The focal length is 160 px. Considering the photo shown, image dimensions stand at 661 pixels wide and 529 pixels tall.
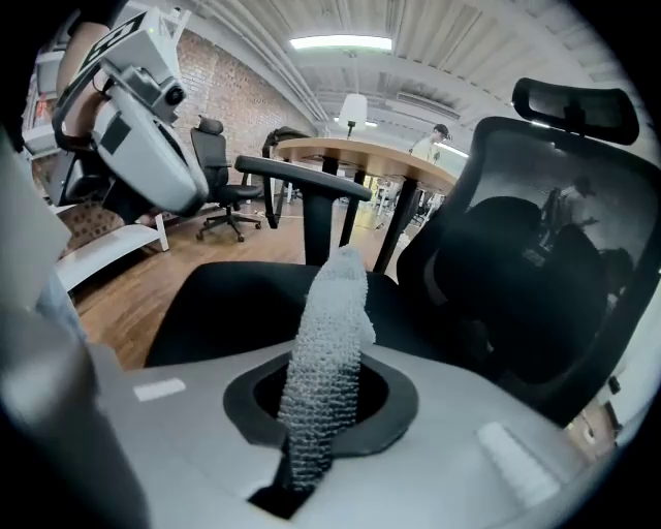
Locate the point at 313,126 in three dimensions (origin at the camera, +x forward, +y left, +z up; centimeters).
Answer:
(402.6, 45.9, 429.4)

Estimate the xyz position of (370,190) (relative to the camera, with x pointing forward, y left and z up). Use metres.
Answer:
(0.271, -0.079, 0.133)

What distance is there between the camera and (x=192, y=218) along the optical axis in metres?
1.61

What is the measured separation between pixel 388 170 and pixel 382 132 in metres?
4.48

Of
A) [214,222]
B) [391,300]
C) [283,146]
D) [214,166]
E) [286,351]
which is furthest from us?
[214,222]

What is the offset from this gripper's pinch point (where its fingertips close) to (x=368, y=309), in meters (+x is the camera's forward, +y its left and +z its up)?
(0.147, -0.075, -0.029)

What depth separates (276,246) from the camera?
138.4 centimetres

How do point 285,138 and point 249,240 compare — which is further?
point 249,240

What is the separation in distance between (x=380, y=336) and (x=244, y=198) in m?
1.50

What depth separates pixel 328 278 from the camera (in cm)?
9.5

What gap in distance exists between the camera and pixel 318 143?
35.6 cm

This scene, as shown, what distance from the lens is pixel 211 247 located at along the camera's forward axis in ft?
3.75

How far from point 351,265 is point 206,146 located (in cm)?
176.3

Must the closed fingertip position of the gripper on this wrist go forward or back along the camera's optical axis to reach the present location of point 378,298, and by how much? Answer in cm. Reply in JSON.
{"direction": "forward", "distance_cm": 18.1}

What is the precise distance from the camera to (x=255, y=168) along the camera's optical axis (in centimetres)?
19.5

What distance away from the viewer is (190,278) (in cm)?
19.8

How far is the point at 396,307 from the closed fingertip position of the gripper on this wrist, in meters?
0.22

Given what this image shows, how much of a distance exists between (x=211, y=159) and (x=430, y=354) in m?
1.87

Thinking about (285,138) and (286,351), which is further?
(285,138)

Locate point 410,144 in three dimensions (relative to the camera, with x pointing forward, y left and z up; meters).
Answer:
(3.507, -2.356, 3.349)

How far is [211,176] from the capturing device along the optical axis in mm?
1018

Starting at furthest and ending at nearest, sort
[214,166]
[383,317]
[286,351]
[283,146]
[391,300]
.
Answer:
1. [214,166]
2. [283,146]
3. [391,300]
4. [383,317]
5. [286,351]

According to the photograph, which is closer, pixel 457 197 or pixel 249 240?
pixel 457 197

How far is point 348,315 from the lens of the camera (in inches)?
2.99

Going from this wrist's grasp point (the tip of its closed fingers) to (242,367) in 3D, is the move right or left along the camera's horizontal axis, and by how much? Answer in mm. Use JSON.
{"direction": "left", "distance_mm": 32}

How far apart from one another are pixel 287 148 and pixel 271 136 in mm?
128

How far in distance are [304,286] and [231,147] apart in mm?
2747
